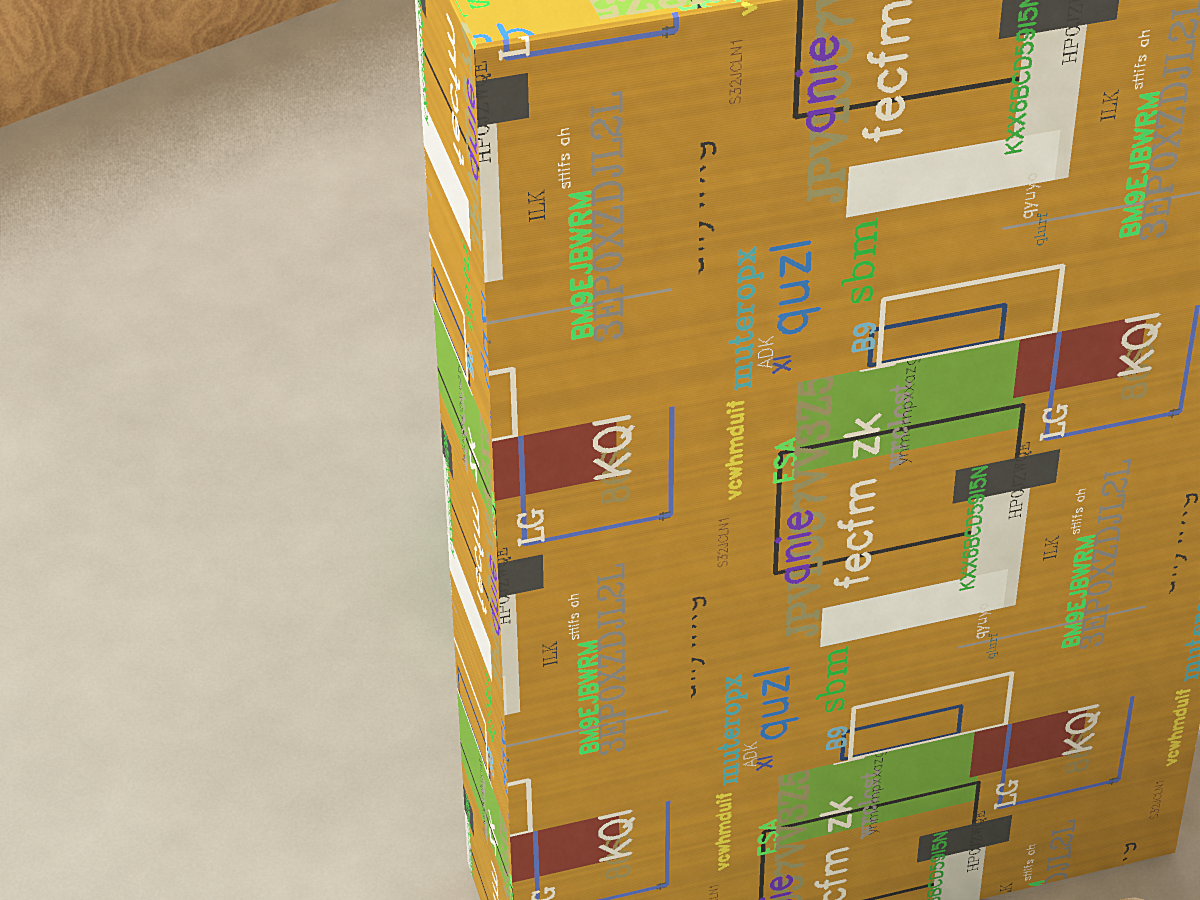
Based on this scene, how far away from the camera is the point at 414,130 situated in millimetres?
1084

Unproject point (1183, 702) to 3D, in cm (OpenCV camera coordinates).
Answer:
(16.1, 7.0, 74.0)

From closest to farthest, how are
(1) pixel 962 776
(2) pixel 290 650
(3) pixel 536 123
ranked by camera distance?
1. (3) pixel 536 123
2. (1) pixel 962 776
3. (2) pixel 290 650

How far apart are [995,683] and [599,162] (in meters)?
0.216

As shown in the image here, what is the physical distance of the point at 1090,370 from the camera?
650 mm

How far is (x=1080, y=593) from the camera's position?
0.700m

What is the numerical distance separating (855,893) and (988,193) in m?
0.234

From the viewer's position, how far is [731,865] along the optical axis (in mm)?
728

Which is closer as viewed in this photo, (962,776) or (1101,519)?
(1101,519)

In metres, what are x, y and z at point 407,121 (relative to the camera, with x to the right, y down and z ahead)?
(-0.078, -0.134, 1.090)

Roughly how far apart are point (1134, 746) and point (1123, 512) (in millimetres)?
92

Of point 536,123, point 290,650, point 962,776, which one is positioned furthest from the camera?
point 290,650

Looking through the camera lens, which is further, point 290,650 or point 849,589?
point 290,650

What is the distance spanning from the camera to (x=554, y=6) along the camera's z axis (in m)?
0.555

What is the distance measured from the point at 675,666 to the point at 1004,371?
111 mm

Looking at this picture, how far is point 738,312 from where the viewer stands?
60.7 centimetres

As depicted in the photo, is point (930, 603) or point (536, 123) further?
point (930, 603)

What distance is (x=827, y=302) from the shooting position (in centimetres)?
61.3

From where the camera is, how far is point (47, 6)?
3.519 feet

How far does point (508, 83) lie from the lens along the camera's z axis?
21.69 inches

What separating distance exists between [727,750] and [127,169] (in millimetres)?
468

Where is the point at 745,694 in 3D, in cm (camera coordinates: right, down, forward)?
(3.7, 6.3, 68.7)

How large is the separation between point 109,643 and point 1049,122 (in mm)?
388
